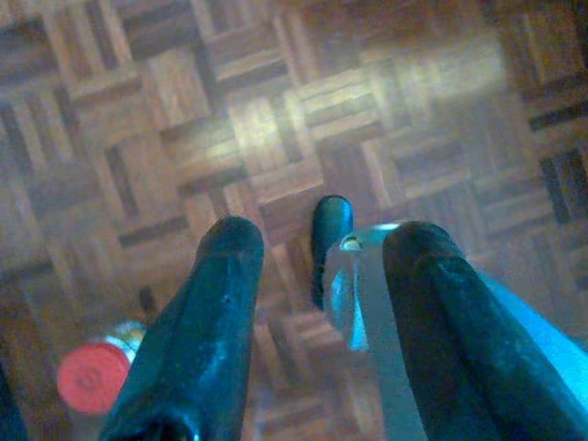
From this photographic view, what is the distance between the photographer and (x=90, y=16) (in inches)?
24.36

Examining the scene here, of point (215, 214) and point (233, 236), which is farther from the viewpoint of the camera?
point (215, 214)

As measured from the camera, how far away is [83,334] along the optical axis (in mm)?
672

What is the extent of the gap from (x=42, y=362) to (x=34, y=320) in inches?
3.11

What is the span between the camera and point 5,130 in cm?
63.0

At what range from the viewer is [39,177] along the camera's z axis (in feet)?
2.104

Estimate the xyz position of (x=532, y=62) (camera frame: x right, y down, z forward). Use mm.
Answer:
(424, -281, 652)

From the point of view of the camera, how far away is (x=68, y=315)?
26.29 inches

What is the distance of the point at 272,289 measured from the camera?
669mm

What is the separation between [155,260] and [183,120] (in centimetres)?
25.3

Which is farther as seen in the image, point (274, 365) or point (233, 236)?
point (274, 365)

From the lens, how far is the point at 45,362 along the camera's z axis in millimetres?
669

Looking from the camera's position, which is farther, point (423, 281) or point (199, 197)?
point (199, 197)

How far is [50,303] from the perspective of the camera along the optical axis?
66.6 cm

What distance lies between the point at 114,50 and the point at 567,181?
0.837 m

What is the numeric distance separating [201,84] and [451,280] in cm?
64.4

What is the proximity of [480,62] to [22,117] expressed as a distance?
2.629 feet

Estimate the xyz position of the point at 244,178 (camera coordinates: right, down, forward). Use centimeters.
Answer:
(-8.9, -7.2, 65.3)

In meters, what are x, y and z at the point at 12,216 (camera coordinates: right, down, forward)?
(-0.498, -0.006, 0.647)

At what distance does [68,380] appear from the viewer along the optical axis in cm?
57.5

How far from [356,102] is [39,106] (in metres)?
0.543
